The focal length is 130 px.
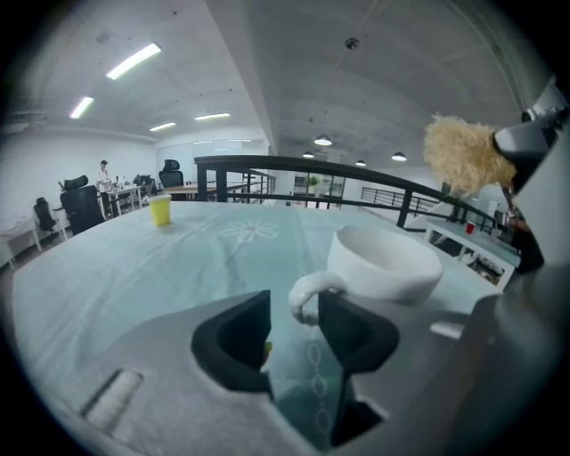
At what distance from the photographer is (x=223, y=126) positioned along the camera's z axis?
12.630ft

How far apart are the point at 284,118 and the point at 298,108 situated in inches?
24.61

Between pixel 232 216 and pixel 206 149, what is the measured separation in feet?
19.192

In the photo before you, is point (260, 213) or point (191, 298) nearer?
point (191, 298)

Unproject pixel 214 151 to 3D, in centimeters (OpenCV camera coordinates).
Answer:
(-303.1, -295.8, 443.3)

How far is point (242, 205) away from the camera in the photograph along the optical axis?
0.605 m

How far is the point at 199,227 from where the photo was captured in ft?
1.045

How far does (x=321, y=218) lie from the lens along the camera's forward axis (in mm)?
492

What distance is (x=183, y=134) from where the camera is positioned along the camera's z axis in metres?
3.808

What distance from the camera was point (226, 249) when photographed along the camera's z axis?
234mm

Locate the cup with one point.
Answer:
(385, 263)

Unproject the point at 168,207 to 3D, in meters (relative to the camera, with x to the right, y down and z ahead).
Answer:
(-0.368, -0.058, 0.318)

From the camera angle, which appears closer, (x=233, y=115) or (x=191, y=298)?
(x=191, y=298)

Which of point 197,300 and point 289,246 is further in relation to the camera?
point 289,246

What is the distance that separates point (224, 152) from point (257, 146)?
1322 millimetres

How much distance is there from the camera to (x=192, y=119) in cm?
338.7

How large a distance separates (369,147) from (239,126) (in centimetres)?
512.0

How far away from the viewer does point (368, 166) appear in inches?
221.34
